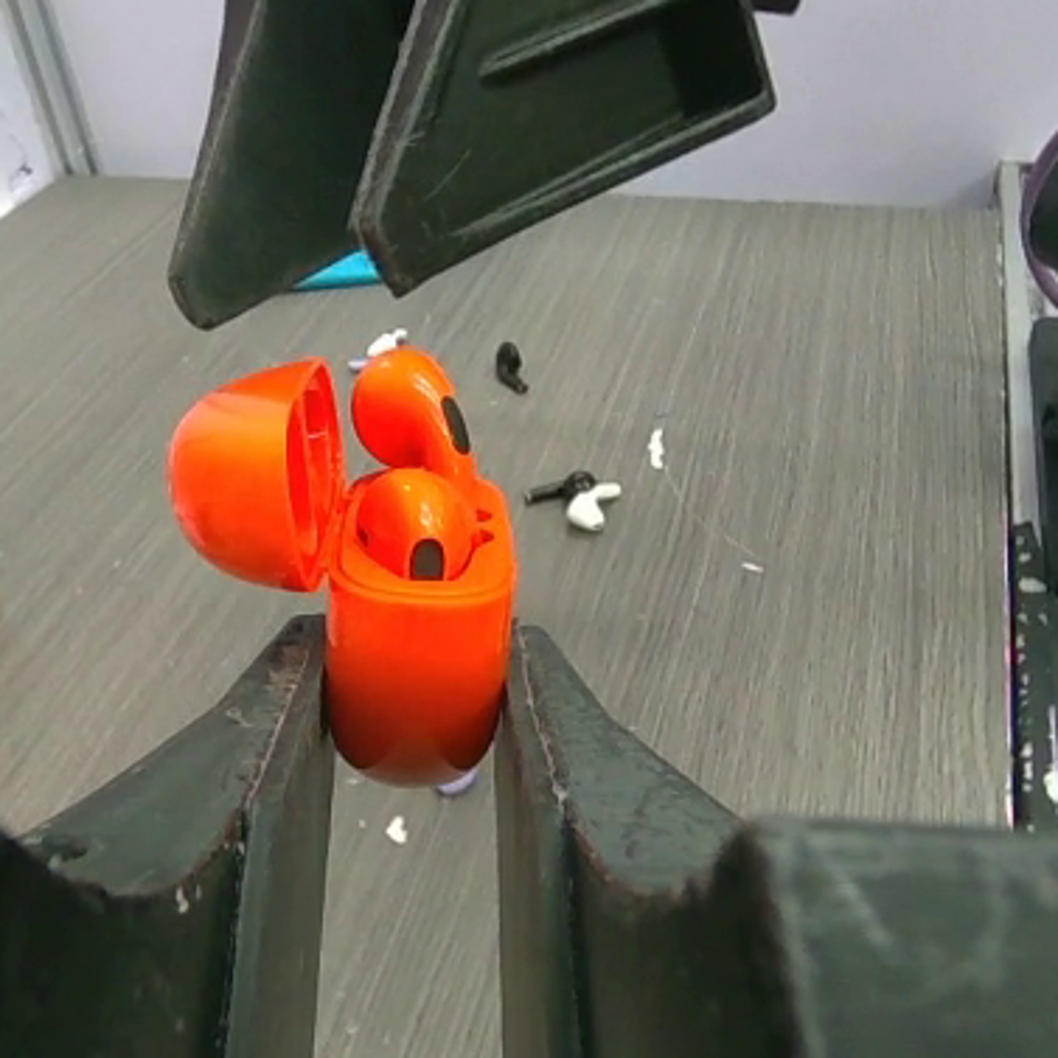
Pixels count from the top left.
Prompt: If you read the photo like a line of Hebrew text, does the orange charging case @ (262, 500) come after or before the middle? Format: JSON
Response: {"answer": "after"}

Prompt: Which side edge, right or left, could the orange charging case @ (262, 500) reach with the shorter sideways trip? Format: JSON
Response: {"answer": "left"}

